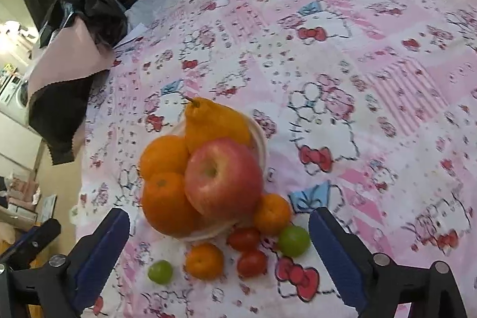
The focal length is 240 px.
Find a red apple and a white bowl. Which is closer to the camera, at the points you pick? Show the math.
Red apple: at (223, 174), depth ≈ 21.8 cm
White bowl: at (259, 142), depth ≈ 30.6 cm
Compare the depths: 21.8 < 30.6
Answer: red apple
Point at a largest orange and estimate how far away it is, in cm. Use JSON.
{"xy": [168, 211], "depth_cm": 25.3}
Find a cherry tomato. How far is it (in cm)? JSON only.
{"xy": [253, 262], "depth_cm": 22.8}
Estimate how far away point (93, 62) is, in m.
0.594
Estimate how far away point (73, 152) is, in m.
0.590
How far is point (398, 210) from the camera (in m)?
0.186
